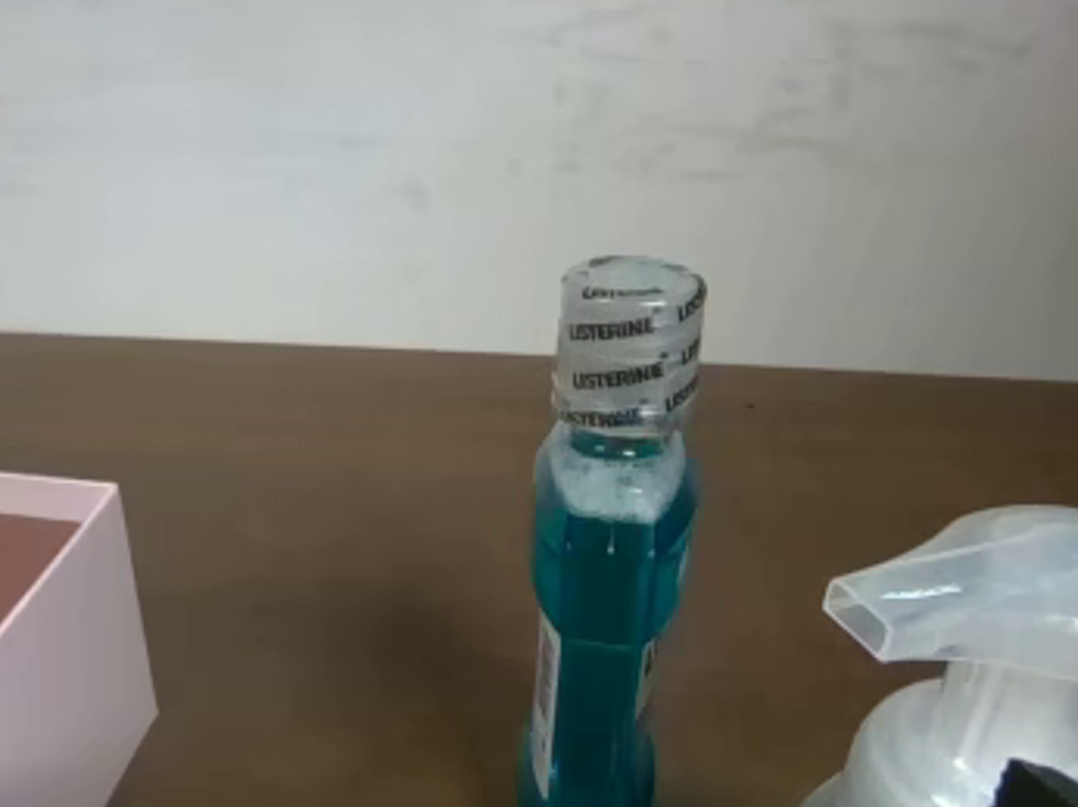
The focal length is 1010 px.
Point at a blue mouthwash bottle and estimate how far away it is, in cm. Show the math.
Position in the image: (612, 468)
Edge pixels: (538, 585), (678, 593)
Apparent span = √((678 - 538)² + (593 - 585)²) = 140 px
Real span ≈ 3.1 cm
Distance from the camera = focal length × real span / apparent span = 1010 × 3.1 / 140 = 22.4 cm
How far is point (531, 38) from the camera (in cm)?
52.9
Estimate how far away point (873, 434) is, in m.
0.538
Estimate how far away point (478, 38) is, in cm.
53.2
